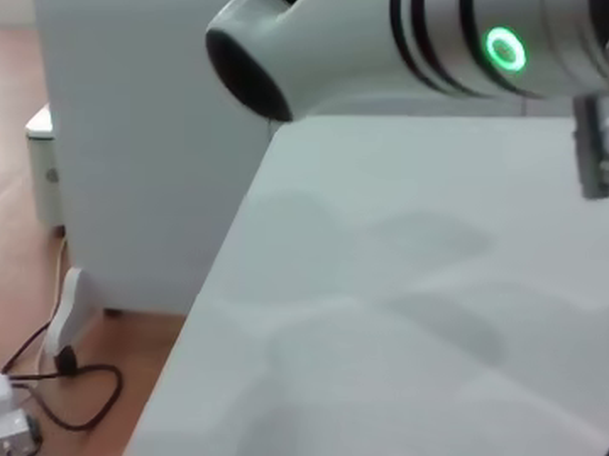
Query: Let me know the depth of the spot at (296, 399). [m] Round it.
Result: Approximately 0.4 m
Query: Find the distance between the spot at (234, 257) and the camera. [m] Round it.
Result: Approximately 0.5 m
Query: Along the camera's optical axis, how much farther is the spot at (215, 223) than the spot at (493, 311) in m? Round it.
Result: Approximately 1.2 m
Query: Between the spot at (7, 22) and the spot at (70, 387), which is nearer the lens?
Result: The spot at (70, 387)
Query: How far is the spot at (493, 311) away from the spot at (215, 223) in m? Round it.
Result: Approximately 1.2 m
